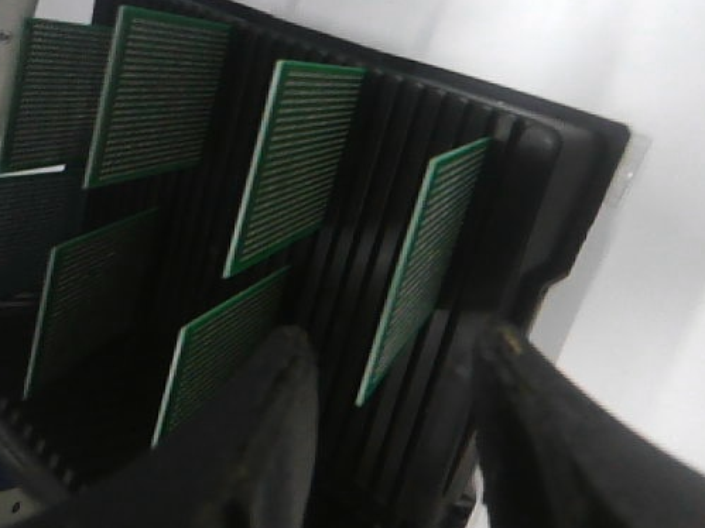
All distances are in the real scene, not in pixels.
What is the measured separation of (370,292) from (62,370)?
0.427 feet

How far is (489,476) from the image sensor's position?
0.11 metres

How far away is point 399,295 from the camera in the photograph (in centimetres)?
16.8

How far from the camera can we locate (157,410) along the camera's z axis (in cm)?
27.8

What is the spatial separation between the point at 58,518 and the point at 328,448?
203mm

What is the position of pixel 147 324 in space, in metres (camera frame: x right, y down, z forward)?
(-0.093, 0.027, 0.326)

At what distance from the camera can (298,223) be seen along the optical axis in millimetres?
235

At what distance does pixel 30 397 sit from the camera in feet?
0.88

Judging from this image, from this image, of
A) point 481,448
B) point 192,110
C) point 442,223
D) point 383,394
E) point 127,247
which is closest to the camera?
point 481,448

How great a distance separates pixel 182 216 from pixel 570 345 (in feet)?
0.57

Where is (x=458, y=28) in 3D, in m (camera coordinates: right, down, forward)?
(0.041, -0.091, 0.262)

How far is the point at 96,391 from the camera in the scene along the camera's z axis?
0.28 m

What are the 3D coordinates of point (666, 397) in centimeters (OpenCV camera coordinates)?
(9.8, 4.2, 21.8)

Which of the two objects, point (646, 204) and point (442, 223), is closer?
point (442, 223)

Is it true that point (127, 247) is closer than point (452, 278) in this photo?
No

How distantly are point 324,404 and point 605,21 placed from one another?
0.557ft

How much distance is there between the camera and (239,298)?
237 mm

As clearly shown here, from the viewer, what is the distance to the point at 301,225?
0.24 metres

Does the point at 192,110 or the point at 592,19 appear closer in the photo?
the point at 592,19

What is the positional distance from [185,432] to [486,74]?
0.20 m

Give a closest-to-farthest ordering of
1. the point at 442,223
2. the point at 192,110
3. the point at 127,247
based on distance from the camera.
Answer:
the point at 442,223 → the point at 192,110 → the point at 127,247

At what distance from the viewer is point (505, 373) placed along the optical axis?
0.328 ft

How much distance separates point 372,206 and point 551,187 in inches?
2.63
